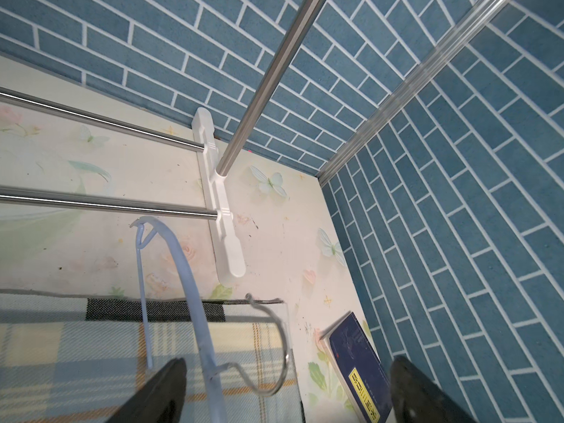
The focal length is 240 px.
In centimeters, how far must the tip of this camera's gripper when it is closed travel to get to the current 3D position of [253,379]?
29.1

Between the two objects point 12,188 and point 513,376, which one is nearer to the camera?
point 12,188

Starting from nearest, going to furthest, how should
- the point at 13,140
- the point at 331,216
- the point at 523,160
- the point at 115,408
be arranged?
the point at 115,408, the point at 13,140, the point at 523,160, the point at 331,216

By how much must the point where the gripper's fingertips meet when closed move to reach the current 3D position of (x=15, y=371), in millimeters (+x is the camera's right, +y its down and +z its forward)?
(-246, 80, 120)

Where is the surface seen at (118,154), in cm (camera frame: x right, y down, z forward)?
(-28.3, -9.2, 42.3)

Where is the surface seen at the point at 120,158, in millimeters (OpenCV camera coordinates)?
(-279, -84, 421)

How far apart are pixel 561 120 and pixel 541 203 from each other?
134 mm

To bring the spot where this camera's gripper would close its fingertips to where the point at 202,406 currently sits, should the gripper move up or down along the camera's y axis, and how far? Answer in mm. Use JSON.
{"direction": "down", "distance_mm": 166}

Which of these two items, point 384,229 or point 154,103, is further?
point 384,229

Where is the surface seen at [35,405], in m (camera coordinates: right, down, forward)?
(-0.225, 0.166, 0.209)

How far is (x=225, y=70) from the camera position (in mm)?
528

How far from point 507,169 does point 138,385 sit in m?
0.672

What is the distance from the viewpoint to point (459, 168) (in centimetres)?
51.5

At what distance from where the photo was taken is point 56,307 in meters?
0.267

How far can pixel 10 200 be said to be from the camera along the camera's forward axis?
28.7 centimetres

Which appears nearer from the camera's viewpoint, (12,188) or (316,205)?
(12,188)

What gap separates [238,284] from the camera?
16.59 inches

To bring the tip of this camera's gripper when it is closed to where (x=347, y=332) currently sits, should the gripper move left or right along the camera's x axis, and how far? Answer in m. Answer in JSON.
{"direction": "right", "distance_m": 0.142}

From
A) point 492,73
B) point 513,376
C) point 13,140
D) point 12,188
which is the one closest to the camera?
point 12,188

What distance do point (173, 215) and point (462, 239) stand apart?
565 mm

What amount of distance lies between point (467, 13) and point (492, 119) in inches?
9.13

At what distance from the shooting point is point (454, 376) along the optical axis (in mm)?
445

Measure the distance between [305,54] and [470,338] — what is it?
639 millimetres

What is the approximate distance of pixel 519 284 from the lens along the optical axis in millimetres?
402

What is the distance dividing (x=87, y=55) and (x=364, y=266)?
73.8 cm

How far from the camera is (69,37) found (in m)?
0.424

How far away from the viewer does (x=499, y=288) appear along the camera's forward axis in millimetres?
422
